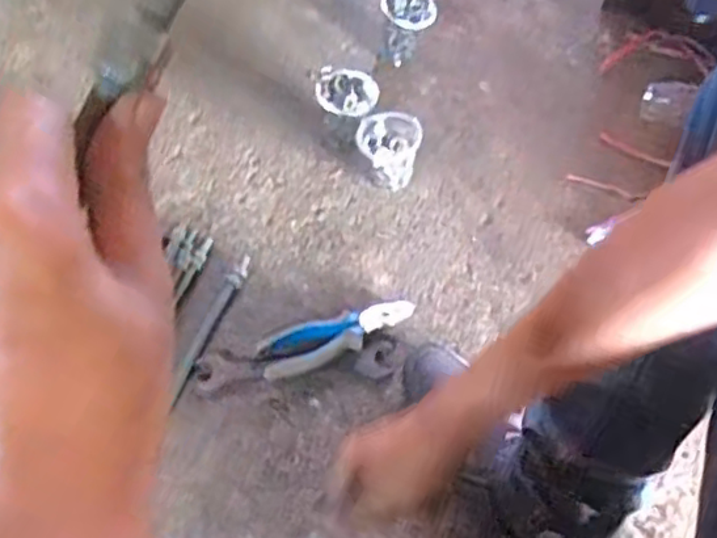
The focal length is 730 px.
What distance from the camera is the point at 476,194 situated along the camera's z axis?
36.68 inches

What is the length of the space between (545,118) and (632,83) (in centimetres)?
17.8

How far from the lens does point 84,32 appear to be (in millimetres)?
1011

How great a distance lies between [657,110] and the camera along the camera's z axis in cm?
103.0

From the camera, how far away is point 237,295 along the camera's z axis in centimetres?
80.8

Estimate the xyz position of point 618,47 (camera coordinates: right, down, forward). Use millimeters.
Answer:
(393, -334, 1115)

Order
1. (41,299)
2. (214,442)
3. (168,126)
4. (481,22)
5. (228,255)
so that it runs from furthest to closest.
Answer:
(481,22), (168,126), (228,255), (214,442), (41,299)

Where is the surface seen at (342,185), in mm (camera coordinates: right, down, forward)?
(-20, -104, 915)

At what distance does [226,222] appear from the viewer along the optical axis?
34.47 inches

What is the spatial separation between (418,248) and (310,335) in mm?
183

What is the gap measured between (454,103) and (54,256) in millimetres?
905

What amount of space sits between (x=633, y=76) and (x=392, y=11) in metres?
0.402

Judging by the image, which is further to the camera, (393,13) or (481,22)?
(481,22)

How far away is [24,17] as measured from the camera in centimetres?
102.9

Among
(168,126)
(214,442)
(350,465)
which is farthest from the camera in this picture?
(168,126)

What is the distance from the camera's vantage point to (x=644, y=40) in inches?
43.84

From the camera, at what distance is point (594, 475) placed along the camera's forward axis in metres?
0.574

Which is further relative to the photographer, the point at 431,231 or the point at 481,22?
the point at 481,22

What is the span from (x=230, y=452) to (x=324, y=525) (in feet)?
0.386

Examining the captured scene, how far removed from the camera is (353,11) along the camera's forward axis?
1120mm

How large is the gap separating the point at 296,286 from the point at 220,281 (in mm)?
86

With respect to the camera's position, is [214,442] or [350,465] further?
[214,442]

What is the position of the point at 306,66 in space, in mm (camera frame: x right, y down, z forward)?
(-74, -285, 1029)
